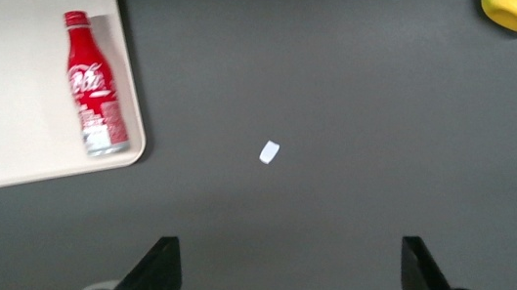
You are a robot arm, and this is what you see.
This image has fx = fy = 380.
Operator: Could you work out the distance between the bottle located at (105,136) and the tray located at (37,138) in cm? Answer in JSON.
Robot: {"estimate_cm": 12.5}
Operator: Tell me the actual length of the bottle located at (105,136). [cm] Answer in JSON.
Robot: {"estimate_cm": 19.1}
